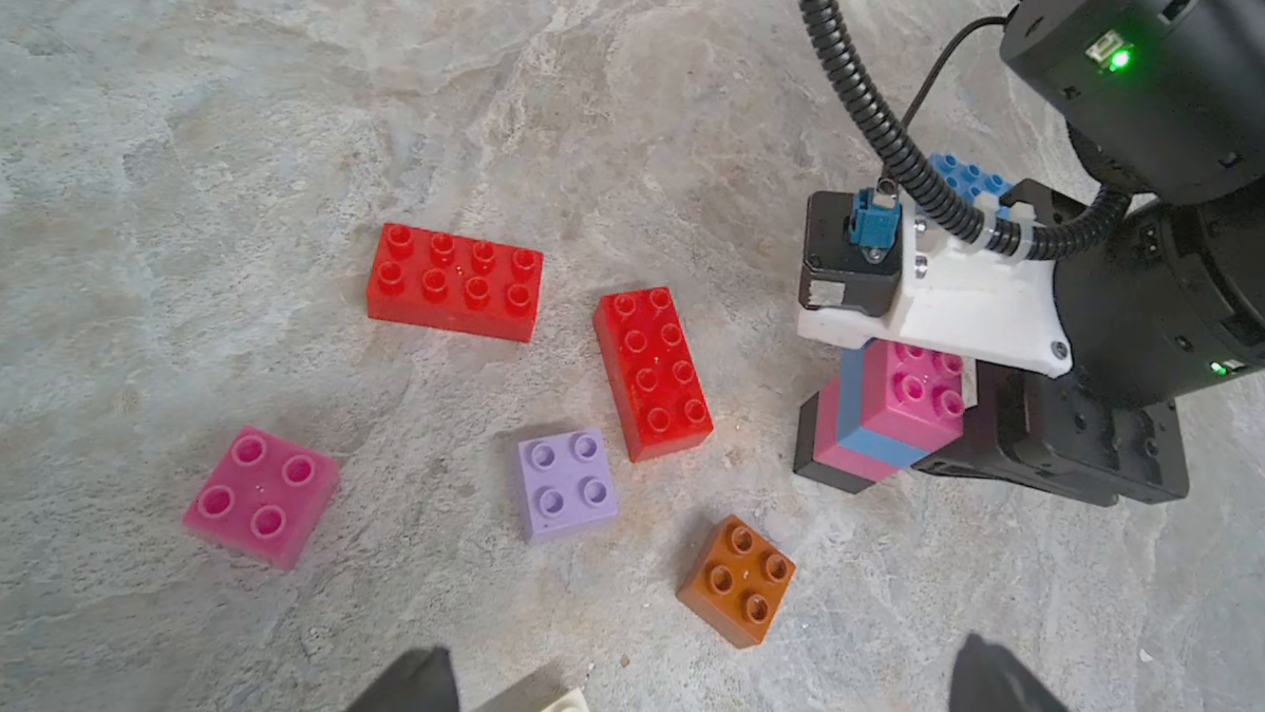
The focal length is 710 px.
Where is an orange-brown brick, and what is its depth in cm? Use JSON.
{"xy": [734, 578], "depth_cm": 25.3}
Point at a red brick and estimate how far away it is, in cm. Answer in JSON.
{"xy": [655, 372], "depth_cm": 28.3}
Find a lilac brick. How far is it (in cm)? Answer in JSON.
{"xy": [565, 483], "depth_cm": 25.0}
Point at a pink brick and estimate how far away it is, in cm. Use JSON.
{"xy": [259, 499], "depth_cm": 21.8}
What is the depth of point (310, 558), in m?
0.230
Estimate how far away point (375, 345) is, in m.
0.268
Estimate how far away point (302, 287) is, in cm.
26.9
